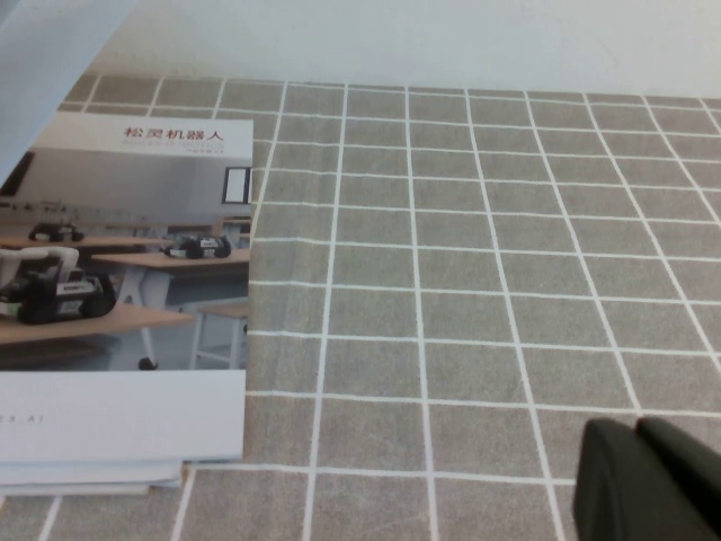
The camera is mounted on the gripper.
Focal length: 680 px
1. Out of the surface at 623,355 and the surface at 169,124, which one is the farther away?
the surface at 169,124
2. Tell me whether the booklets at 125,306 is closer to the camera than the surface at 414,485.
no
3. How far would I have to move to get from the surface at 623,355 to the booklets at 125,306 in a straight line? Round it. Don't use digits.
twenty-five centimetres
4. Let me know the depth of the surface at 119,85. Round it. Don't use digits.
fifty-three centimetres
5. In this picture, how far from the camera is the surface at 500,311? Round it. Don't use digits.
thirty-six centimetres
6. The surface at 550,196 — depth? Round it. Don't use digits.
forty-five centimetres
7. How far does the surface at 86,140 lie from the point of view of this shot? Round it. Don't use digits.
forty-six centimetres
